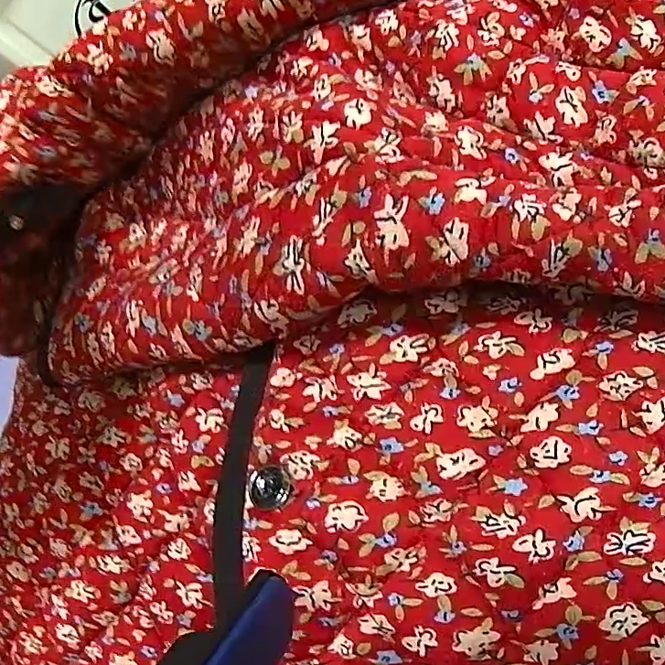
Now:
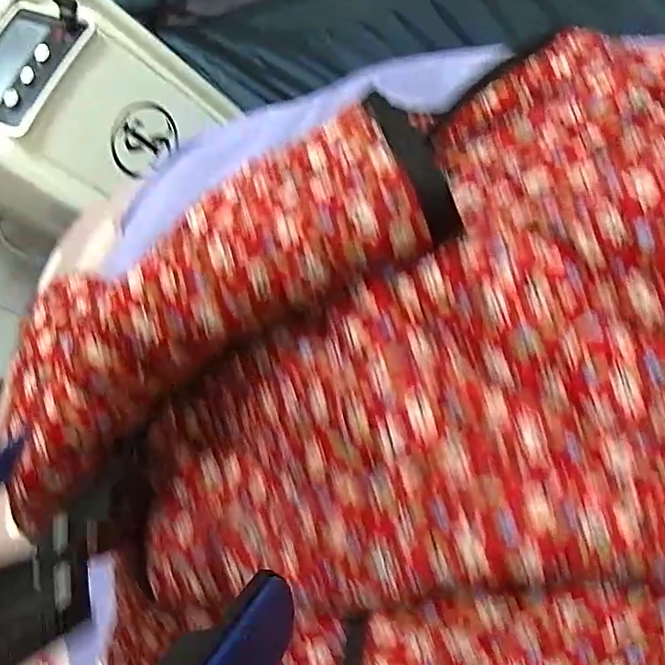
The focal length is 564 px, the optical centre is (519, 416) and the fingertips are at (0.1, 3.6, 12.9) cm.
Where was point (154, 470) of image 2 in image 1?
[80, 242]
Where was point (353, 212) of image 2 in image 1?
out of view
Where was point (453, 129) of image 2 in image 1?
out of view
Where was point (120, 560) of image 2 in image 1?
[25, 361]
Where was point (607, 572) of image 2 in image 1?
[541, 275]
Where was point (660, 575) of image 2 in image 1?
[601, 265]
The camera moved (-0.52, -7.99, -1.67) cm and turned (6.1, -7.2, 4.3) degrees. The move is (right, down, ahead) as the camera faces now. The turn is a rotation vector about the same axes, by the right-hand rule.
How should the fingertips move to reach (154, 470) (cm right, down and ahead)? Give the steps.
Match in image 1: (80, 242)
Lens distortion: too large to triangulate
Depth ~ 25.6 cm
Right of the camera ~ -19.7 cm
Down from the camera ~ 2.9 cm
Offset = (right, down, depth) - fingertips = (-19.7, 2.9, 25.6) - (0.1, 3.6, 12.9) = (-19.8, -0.7, 12.7) cm
Would closing now pinch that exact spot? no
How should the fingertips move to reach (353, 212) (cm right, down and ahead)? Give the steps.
Match in image 1: out of view, so can't triangulate
Depth ~ 21.2 cm
Right of the camera ~ -6.7 cm
Down from the camera ~ -8.3 cm
Offset = (right, down, depth) - fingertips = (-6.7, -8.3, 21.2) - (0.1, 3.6, 12.9) = (-6.8, -11.9, 8.3) cm
Would closing now pinch that exact spot? no
